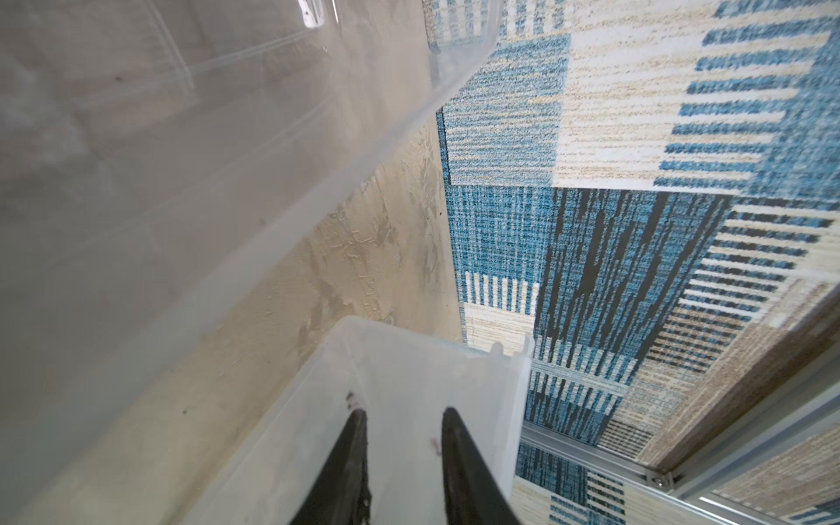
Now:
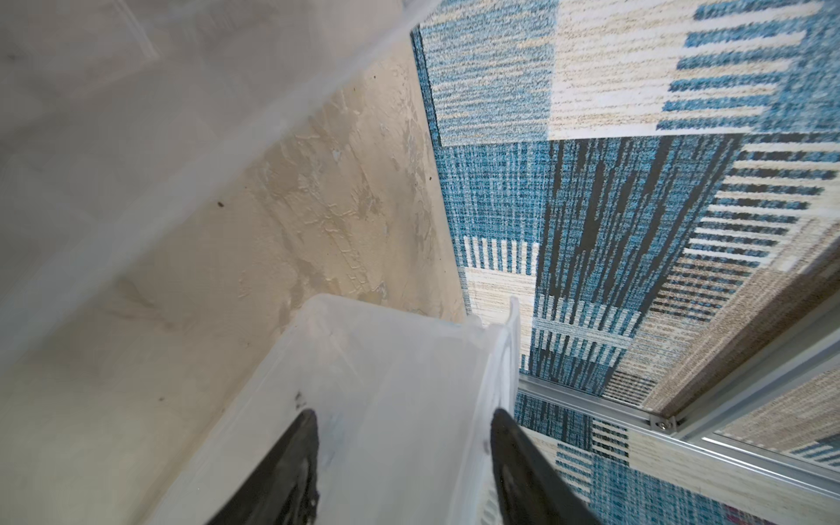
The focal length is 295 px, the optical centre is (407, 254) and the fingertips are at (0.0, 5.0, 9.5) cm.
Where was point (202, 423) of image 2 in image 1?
[222, 440]
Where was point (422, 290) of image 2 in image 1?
[426, 322]
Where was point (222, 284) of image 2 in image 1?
[253, 299]
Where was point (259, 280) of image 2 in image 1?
[285, 298]
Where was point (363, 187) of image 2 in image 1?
[383, 217]
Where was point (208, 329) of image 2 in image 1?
[235, 343]
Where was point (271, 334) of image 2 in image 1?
[289, 353]
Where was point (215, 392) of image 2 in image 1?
[233, 409]
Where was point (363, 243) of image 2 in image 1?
[378, 270]
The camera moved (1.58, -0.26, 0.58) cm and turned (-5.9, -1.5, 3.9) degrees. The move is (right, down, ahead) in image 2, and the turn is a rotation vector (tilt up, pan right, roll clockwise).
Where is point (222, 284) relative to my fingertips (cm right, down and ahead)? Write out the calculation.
In image 1: (253, 299)
Lens distortion: small
With the camera's turn undone = (253, 299) rotated by (5.9, 1.5, -3.9) degrees = (267, 278)
Parallax in x = 267 − 222 = 45 px
Pixels from centre = 267 − 407 = -140 px
Depth = (focal length × move right − pixels from centre × move ahead) / parallax = (295 × 1.58 − (-140) × 0.58) / 45 = (466.1 − (-81.2)) / 45 = 547.3 / 45 = 12.2 cm
Right of the camera = (x − centre x) × depth / focal length = (222 − 407) × 12.2 / 295 = -7.7 cm
Down from the camera = (y − centre y) × depth / focal length = (284 − 254) × 12.2 / 295 = 1.2 cm
Offset = (right, down, depth) − fingertips = (-7.7, 1.2, 12.2) − (0.0, 5.0, 9.5) = (-7.7, -3.8, 2.7) cm
Would the fingertips close on that exact spot? no
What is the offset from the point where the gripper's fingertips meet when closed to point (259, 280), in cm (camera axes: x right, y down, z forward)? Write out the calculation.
In image 1: (285, 298)
Lens distortion: small
With the camera's turn undone = (285, 298) rotated by (5.9, 1.5, -3.9) degrees = (297, 275)
Parallax in x = 297 − 259 = 38 px
Pixels from centre = 297 − 407 = -110 px
Depth = (focal length × move right − pixels from centre × move ahead) / parallax = (295 × 1.58 − (-110) × 0.58) / 38 = (466.1 − (-63.8)) / 38 = 529.9 / 38 = 13.9 cm
Right of the camera = (x − centre x) × depth / focal length = (259 − 407) × 13.9 / 295 = -7.0 cm
Down from the camera = (y − centre y) × depth / focal length = (280 − 254) × 13.9 / 295 = 1.2 cm
Offset = (right, down, depth) − fingertips = (-7.0, 1.2, 13.9) − (0.0, 5.0, 9.5) = (-7.0, -3.8, 4.4) cm
Would the fingertips close on that exact spot? no
